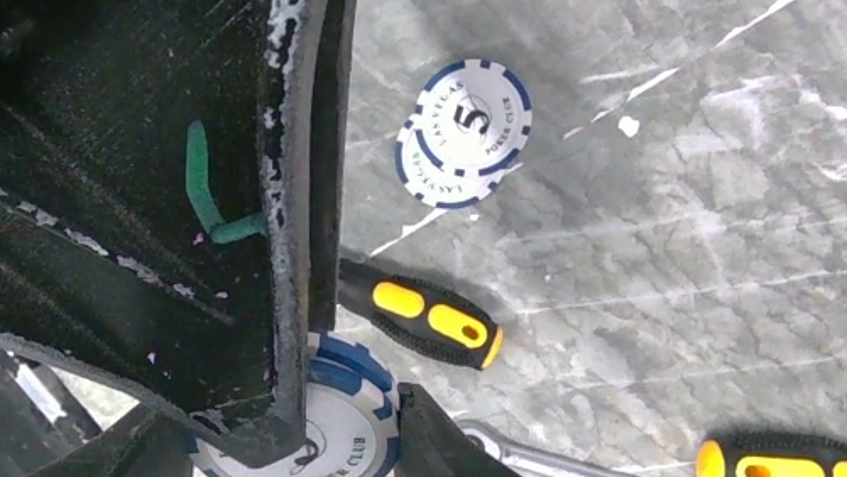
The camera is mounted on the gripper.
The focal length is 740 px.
[request] What's the poker chip at [475, 109]'s width, in inches? Use a full sentence.
[reply] Width-wise, the poker chip at [475, 109] comes in at 1.6 in.
[request] what is distance of the poker chip at [475, 109] to the camera
[inches] Use a full sentence.
[reply] The camera is separated from the poker chip at [475, 109] by 9.9 in.
[request] Along the viewing direction, how far away is the yellow-and-black screwdriver at [431, 320], in inches? Use a full sentence.
[reply] From where the picture was taken, the yellow-and-black screwdriver at [431, 320] is about 10.4 in away.
